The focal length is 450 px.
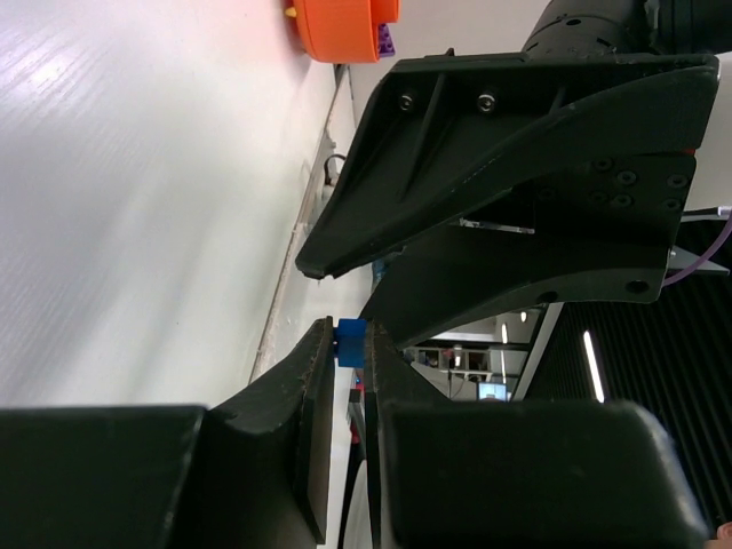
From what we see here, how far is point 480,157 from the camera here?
13.1 centimetres

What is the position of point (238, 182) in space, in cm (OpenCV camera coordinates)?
(-11.4, -8.0, 38.6)

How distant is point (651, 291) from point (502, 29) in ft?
2.343

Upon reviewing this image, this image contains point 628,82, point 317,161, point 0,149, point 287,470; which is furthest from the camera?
point 317,161

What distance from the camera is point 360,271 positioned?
41.07 inches

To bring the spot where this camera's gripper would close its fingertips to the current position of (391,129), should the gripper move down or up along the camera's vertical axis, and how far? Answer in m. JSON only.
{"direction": "up", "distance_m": 0.071}

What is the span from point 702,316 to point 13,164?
372.9 cm

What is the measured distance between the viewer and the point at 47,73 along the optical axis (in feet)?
0.624

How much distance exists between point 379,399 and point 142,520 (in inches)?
2.06

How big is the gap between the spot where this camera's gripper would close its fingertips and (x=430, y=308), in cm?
3.6

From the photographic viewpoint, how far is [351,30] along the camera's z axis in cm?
49.0

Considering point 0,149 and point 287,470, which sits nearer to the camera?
point 287,470

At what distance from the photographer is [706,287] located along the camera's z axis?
304.9 centimetres

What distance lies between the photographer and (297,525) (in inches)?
2.96

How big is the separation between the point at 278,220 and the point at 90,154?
278mm

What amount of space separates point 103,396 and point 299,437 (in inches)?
7.98

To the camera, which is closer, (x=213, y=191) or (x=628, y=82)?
(x=628, y=82)

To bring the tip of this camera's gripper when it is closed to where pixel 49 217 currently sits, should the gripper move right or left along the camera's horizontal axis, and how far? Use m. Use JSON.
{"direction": "left", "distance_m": 0.133}

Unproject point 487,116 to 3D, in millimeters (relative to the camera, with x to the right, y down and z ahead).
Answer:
(39, -53, 150)

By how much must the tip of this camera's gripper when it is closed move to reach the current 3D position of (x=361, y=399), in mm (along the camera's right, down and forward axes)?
(-12, 257, 841)

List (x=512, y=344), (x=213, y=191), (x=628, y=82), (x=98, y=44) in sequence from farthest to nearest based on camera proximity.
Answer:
(x=512, y=344)
(x=213, y=191)
(x=98, y=44)
(x=628, y=82)

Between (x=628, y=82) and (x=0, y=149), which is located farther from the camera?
(x=0, y=149)

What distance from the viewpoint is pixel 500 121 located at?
0.484 ft

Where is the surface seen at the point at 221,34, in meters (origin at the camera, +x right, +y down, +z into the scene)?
(-0.116, -0.186, 0.345)

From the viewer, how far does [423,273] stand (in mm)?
180

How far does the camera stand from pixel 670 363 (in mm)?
3156

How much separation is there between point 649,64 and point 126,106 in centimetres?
24.2
